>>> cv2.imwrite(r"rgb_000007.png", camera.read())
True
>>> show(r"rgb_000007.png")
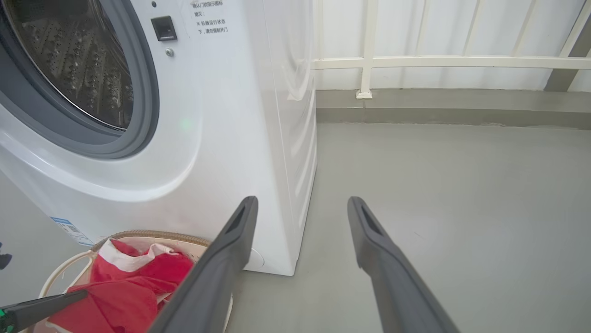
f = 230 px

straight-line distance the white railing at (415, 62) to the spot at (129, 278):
123 cm
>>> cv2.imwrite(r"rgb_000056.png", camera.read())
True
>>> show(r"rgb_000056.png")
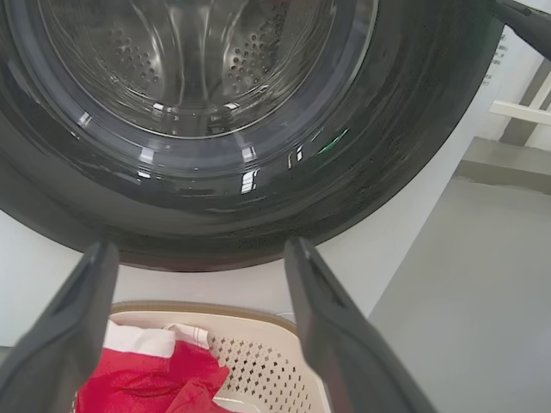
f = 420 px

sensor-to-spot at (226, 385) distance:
58 cm
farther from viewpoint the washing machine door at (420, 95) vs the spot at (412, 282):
the spot at (412, 282)
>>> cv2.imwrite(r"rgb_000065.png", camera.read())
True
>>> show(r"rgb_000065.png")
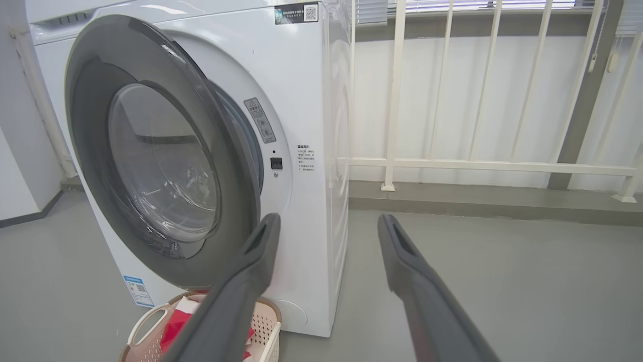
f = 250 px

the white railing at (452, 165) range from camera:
129 cm
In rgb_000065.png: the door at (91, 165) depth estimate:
52 cm
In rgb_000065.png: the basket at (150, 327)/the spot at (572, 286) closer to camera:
the basket at (150, 327)
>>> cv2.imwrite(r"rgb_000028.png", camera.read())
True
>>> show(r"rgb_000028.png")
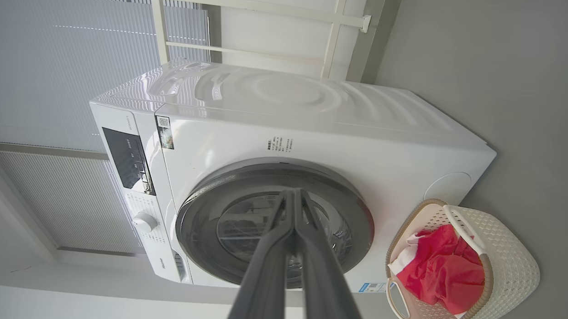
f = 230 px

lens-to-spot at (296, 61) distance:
128 cm
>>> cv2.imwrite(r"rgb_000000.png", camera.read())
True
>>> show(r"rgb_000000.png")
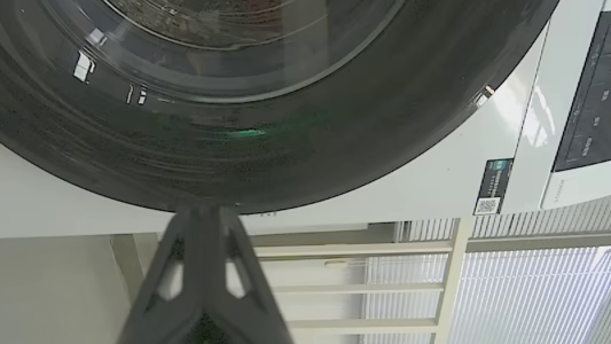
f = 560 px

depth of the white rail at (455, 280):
199 cm
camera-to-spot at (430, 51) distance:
43 cm
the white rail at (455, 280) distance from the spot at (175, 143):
171 cm
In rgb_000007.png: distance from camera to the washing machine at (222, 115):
26 cm
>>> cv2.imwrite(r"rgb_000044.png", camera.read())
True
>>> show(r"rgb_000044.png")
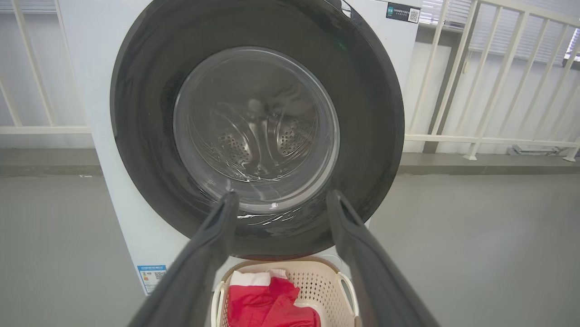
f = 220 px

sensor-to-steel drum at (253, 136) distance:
47 cm
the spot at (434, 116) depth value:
168 cm
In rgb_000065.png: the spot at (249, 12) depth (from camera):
37 cm
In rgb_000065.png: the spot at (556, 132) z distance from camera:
124 cm
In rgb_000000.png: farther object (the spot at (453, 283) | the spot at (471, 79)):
the spot at (453, 283)
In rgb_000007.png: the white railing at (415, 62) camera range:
98 cm
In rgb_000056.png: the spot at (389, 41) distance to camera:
36 cm
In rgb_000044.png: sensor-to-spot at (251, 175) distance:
50 cm
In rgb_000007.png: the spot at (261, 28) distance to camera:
23 cm
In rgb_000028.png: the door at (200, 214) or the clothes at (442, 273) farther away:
the door
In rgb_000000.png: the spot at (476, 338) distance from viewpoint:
236 cm
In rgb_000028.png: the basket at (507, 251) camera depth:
32 cm
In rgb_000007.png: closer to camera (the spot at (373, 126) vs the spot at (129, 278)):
the spot at (129, 278)
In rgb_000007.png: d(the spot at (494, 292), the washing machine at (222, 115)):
59 cm
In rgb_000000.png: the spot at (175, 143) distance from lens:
45 cm
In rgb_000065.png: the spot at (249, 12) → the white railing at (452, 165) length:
122 cm
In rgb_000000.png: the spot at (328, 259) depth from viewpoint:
206 cm
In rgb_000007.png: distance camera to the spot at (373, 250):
8 cm
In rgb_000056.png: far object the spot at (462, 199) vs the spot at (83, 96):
the spot at (462, 199)
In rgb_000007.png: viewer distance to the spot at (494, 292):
43 cm
